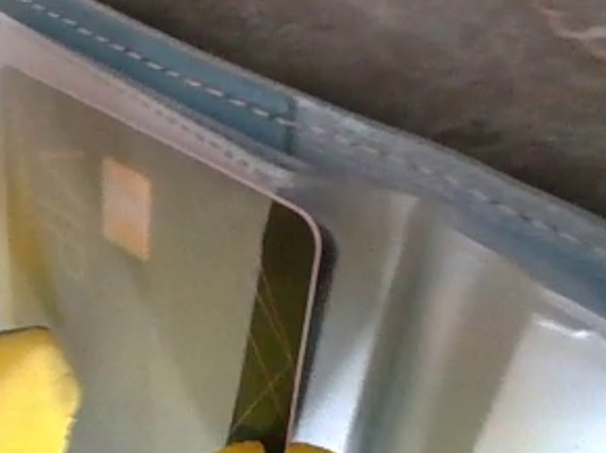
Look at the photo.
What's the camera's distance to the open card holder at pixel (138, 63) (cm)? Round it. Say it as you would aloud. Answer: Nine centimetres.
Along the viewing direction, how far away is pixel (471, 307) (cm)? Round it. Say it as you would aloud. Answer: Eight centimetres.
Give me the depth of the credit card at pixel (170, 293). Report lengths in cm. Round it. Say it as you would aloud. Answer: Ten centimetres.
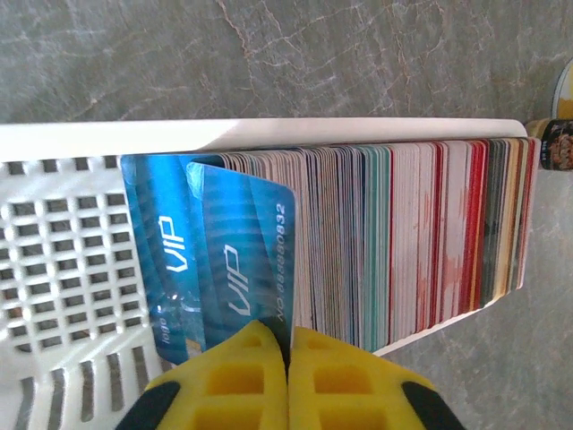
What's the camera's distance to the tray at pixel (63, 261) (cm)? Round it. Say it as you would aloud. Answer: Thirteen centimetres.
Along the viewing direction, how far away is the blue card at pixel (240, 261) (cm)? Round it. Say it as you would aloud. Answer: Nine centimetres.
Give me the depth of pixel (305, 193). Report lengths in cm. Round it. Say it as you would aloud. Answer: Eleven centimetres.
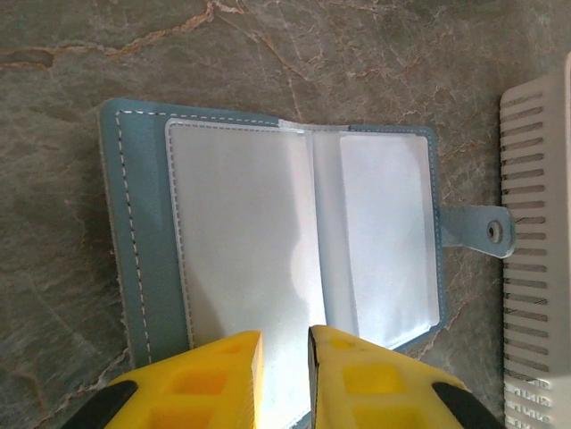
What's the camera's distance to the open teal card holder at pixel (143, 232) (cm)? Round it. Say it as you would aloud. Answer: Nine centimetres.
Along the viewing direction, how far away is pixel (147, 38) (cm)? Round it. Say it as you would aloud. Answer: Eleven centimetres.
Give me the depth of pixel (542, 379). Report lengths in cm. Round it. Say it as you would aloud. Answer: Twenty centimetres.
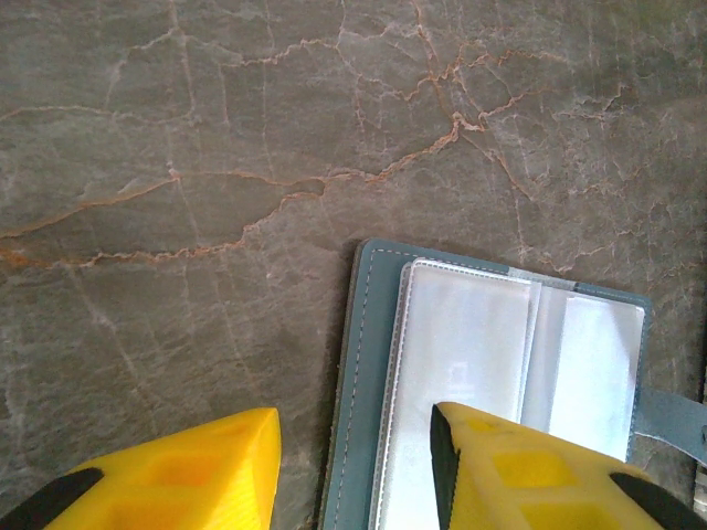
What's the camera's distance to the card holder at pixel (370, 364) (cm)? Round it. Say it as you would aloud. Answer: Twelve centimetres.
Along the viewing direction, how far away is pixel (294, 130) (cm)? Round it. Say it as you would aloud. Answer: Eleven centimetres.
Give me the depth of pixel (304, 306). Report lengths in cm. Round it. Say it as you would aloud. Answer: Eleven centimetres.
